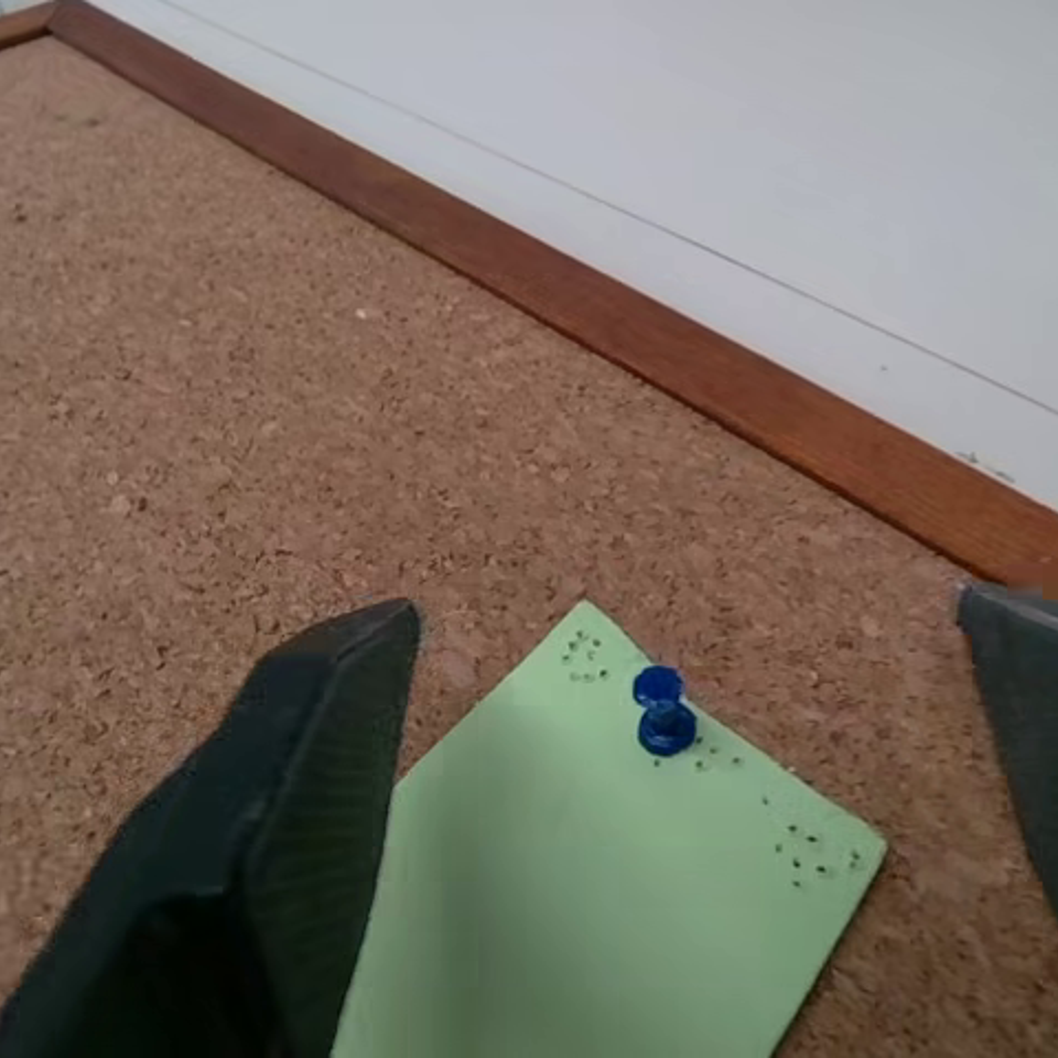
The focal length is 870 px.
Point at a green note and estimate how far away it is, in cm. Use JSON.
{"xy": [576, 924], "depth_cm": 9.8}
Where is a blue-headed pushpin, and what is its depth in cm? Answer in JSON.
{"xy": [662, 710], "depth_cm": 10.6}
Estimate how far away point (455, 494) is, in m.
0.14
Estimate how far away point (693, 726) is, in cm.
11.1
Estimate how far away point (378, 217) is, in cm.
18.8
